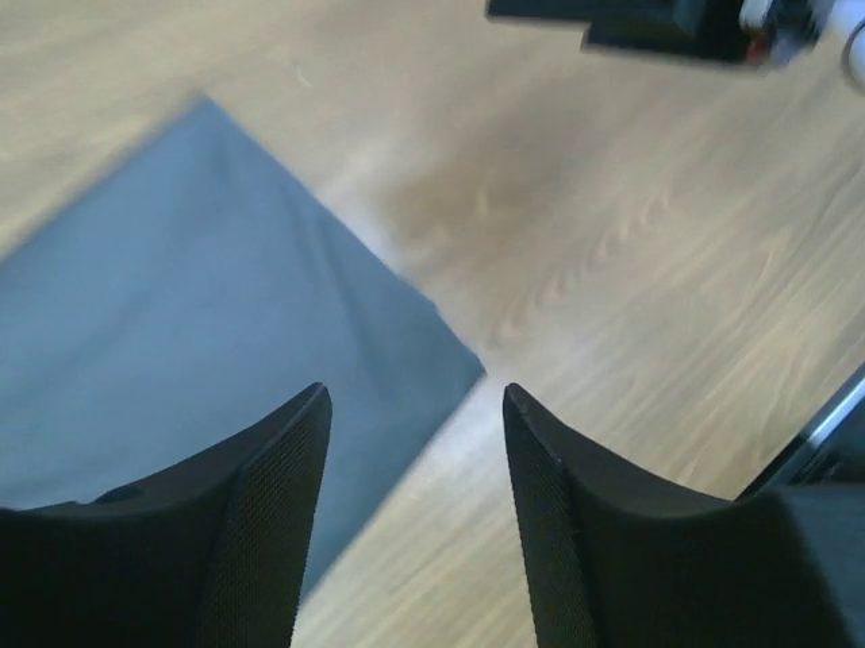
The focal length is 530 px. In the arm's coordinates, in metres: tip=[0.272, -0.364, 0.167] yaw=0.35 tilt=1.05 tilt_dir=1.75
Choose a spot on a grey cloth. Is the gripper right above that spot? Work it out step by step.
Grey cloth: pixel (196, 290)
Going straight down, the gripper lands at: (348, 404)
Gap right in the picture ≈ -0.081 m
Gap up in the picture ≈ 0.058 m
Picture right, in the arm's axes = (cos(yaw), sin(yaw)) = (cos(0.35), sin(0.35)) = (0.939, 0.343)
Picture up, in the arm's axes = (-sin(yaw), cos(yaw)) = (-0.343, 0.939)
Move = gap right × picture right + gap up × picture up = -0.081 × (0.939, 0.343) + 0.058 × (-0.343, 0.939) = (-0.096, 0.027) m
Goal = tip + move = (0.272, -0.364) + (-0.096, 0.027) = (0.176, -0.337) m
Distance to move = √((-0.096)² + 0.027²) = 0.100 m
Lined up (within 0.02 m)? 0.100 ≥ 0.02, so no
